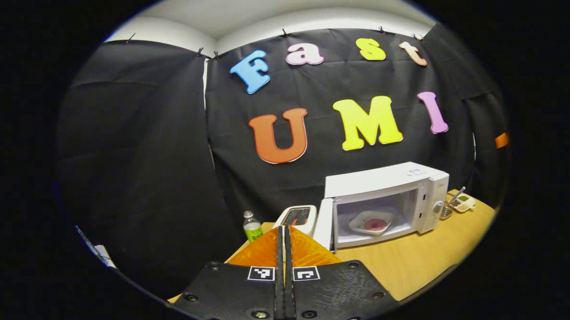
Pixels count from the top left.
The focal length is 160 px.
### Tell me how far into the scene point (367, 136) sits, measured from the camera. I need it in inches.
27.1in.

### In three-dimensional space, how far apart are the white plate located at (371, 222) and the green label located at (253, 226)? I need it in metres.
Straight line: 0.410m.

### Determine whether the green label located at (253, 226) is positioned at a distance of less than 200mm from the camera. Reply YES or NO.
NO

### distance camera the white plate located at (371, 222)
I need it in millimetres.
Roughly 449mm from the viewpoint.

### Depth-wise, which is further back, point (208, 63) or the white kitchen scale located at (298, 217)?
Point (208, 63) is more distant.

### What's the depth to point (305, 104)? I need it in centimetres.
The camera is 74.2cm from point (305, 104).

